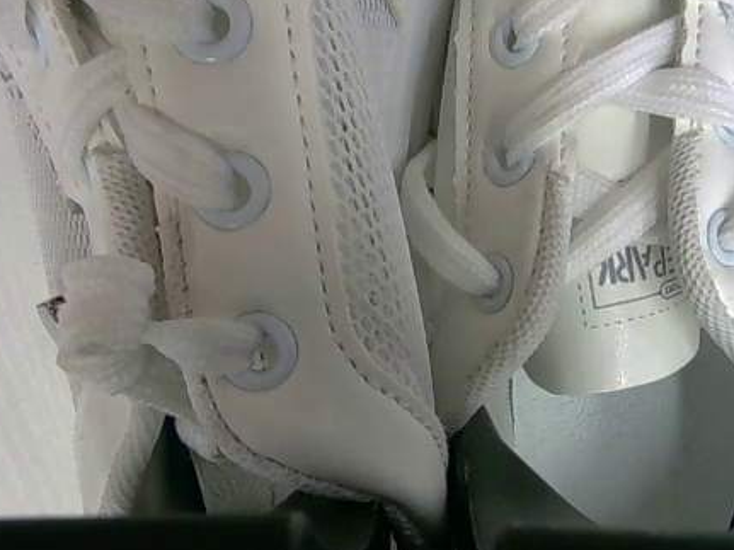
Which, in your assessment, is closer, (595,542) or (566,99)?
(595,542)

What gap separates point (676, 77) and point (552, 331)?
0.041 m

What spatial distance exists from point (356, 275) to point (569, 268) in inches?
1.35

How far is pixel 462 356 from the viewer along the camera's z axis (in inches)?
3.94

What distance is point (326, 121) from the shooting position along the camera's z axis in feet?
0.269

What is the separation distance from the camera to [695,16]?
0.092 meters

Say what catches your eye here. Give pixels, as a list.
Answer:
- white mesh lace-up sneakers (642, 249)

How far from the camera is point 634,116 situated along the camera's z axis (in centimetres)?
9.5

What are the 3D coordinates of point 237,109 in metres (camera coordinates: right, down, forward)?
(-0.015, -0.019, 0.081)

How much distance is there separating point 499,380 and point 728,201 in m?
0.042

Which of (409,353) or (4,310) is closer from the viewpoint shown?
(409,353)

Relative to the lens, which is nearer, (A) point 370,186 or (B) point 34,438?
(A) point 370,186

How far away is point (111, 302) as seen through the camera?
0.261ft

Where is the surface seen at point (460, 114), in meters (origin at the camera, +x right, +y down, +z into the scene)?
(0.014, -0.024, 0.103)

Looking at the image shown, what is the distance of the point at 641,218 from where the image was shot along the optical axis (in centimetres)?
9.5

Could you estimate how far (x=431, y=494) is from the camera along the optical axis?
0.086 meters

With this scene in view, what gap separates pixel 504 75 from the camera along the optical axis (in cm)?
9.9

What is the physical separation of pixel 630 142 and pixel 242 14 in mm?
56
